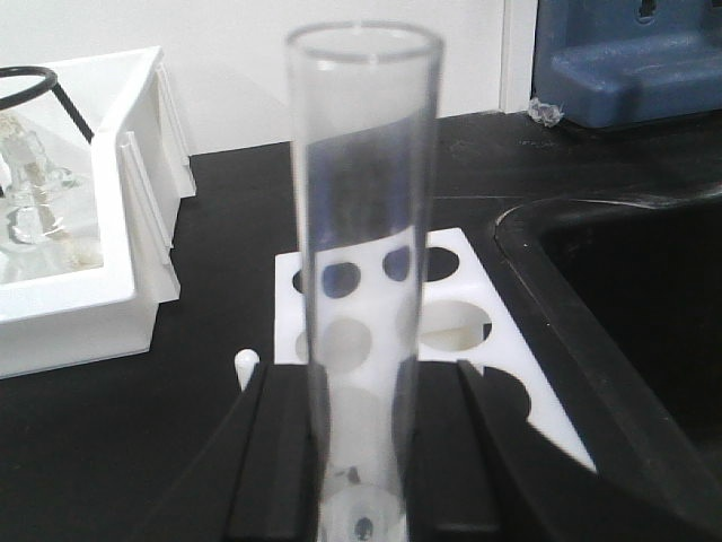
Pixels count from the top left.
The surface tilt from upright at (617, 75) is 88°.
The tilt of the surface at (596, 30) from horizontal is 87°.
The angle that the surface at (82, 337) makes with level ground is 80°.
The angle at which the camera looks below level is 36°.
